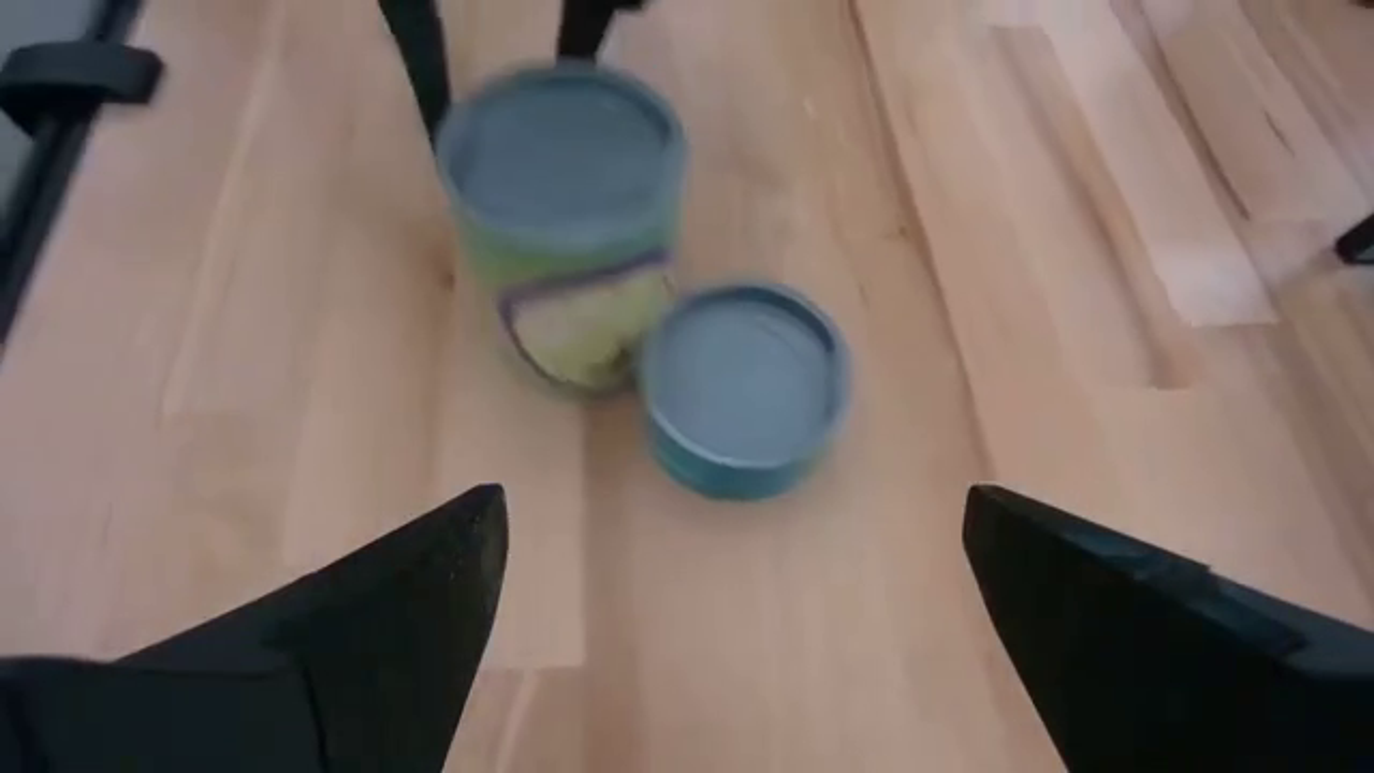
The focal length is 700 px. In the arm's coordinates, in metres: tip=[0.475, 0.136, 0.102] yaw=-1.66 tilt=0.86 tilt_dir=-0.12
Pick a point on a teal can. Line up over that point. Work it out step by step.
Teal can: at (561, 147)
Where the gripper would land: (703, 631)
Offset right in the image ≈ -0.043 m
Offset up in the image ≈ 0.115 m
Image right, in the arm's axes = (cos(yaw), sin(yaw)) = (cos(-1.66), sin(-1.66)) = (-0.089, -0.996)
Image up, in the arm's axes = (-sin(yaw), cos(yaw)) = (0.996, -0.089)
Move = offset right × image right + offset up × image up = -0.043 × (-0.089, -0.996) + 0.115 × (0.996, -0.089) = (0.118, 0.033) m
Goal = tip + move = (0.475, 0.136) + (0.118, 0.033) = (0.593, 0.169) m
Distance to move = √(0.118² + 0.033²) = 0.123 m
Already lined up (within 0.02 m)? 0.123 ≥ 0.02, so no
